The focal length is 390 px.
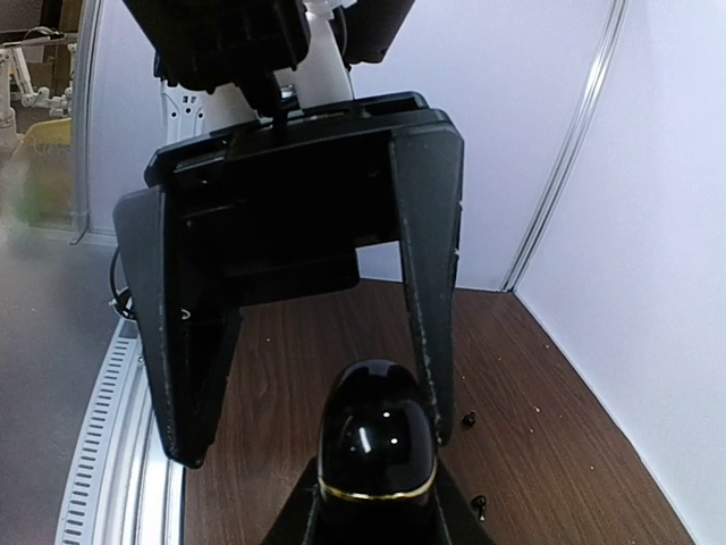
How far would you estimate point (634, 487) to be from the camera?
0.448 m

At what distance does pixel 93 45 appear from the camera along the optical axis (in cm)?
46.6

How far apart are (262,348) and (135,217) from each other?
0.466 meters

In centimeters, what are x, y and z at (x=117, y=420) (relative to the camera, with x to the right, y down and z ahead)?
(-28.9, 17.3, 35.4)

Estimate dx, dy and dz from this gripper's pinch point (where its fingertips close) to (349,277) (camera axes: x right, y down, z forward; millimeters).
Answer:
(-9, -52, 56)

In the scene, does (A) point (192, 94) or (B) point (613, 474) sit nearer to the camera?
(A) point (192, 94)

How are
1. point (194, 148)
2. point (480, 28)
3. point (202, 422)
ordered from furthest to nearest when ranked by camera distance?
point (480, 28), point (194, 148), point (202, 422)

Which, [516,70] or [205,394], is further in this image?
[516,70]

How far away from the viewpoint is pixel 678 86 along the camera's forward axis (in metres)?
0.511

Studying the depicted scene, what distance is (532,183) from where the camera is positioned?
82.9 cm

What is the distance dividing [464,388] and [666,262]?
1.429 ft

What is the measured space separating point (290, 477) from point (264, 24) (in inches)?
16.48

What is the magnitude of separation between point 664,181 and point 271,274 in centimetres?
74.3

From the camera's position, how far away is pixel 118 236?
3.79 inches

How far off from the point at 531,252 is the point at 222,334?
2.990 ft

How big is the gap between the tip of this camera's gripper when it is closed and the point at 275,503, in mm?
328

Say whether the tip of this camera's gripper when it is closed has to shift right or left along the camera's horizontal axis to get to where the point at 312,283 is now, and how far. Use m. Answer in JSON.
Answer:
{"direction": "left", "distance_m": 0.023}

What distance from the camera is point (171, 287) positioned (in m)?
0.095

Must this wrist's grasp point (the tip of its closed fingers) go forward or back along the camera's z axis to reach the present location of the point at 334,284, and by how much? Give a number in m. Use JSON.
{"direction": "forward", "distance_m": 0.057}

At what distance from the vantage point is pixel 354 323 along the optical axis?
2.137ft

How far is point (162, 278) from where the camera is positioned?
0.092m

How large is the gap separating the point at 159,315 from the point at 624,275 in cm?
78.2

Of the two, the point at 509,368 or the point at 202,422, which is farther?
the point at 509,368

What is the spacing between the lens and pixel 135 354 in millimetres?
443

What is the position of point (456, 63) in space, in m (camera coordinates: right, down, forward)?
(0.167, -0.391, 0.644)

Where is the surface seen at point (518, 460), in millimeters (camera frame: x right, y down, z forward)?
(212, 268, 470)

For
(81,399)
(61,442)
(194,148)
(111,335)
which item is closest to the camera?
(194,148)
